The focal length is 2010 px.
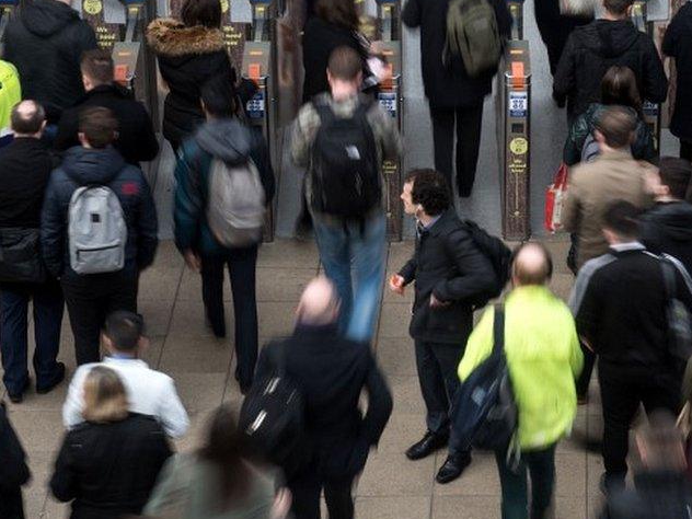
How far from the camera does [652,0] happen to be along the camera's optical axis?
45.0 ft

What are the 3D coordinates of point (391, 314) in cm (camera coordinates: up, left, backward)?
(-31, -26, -1135)

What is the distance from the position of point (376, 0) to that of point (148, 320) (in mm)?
3017

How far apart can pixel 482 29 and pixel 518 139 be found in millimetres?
713

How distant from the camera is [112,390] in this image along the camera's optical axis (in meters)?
7.91

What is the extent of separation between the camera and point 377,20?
13037mm

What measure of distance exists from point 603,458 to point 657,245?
107 centimetres

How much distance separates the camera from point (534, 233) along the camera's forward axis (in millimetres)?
12242

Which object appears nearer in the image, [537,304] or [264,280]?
[537,304]

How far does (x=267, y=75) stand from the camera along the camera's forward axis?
1196 centimetres

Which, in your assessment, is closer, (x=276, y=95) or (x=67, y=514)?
(x=67, y=514)

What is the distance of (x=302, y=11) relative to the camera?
43.2 feet

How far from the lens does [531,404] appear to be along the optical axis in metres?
8.51

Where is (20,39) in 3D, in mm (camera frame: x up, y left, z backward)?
(1248, 1851, -11462)

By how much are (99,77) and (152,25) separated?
85 cm

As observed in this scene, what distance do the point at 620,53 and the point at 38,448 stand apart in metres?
3.94

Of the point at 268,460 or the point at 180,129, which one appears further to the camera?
the point at 180,129

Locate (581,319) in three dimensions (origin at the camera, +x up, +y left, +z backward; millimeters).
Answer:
(-267, -1055, -8940)

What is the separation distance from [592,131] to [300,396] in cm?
307

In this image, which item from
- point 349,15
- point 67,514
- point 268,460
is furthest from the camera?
point 349,15

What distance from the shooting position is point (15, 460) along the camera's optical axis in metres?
8.17

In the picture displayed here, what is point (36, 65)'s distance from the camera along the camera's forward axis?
1143cm

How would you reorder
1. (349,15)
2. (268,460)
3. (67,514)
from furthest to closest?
(349,15)
(67,514)
(268,460)
